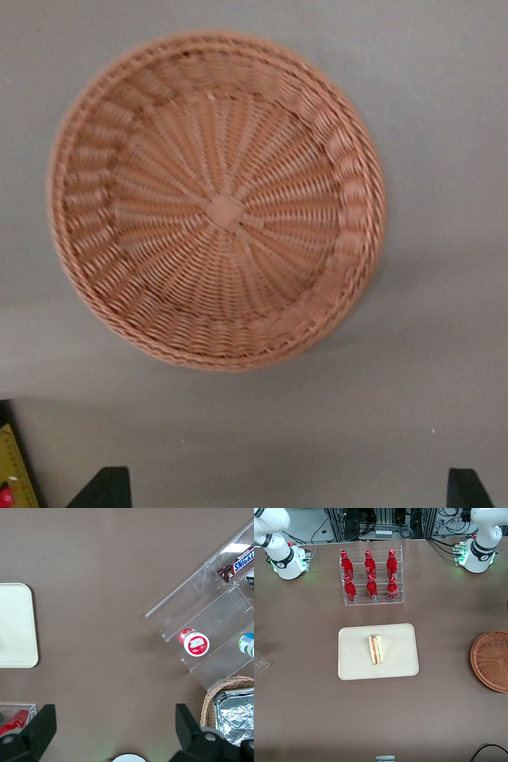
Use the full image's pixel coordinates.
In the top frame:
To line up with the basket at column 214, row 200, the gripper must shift left.
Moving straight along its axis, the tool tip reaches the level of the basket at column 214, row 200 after 37 cm.
